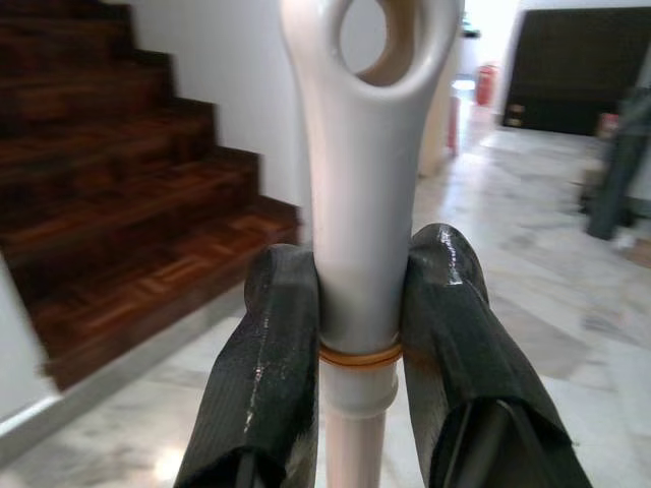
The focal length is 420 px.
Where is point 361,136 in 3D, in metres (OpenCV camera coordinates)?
(0.005, -0.017, 0.067)

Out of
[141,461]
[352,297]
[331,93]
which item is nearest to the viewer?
[331,93]

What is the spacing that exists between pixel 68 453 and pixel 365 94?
112.5 centimetres

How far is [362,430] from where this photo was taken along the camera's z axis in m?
0.114

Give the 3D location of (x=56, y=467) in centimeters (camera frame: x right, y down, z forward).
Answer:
(-57.7, 47.6, 88.0)

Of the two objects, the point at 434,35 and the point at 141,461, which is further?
the point at 141,461

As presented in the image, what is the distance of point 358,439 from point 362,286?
5.7 cm

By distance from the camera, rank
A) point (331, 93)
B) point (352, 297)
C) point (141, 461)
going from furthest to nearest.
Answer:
point (141, 461), point (352, 297), point (331, 93)

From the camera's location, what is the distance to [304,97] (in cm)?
6.9

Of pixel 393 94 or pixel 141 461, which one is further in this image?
pixel 141 461

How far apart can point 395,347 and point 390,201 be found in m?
0.038

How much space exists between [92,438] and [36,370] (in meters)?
0.200

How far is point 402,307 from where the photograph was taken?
0.091m

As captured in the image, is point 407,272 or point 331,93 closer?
point 331,93

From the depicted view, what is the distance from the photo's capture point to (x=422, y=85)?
0.221 ft

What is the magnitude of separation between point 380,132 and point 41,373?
1.071m

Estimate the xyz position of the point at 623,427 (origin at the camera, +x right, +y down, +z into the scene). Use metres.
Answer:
(0.678, 0.424, 0.950)

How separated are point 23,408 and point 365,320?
1.084 m

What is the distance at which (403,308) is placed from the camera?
9.0cm

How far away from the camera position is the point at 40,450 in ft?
2.979

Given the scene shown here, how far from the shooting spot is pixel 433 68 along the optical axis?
0.225 feet

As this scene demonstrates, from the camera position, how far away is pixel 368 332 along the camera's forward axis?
0.089 metres

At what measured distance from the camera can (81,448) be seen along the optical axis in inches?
35.86
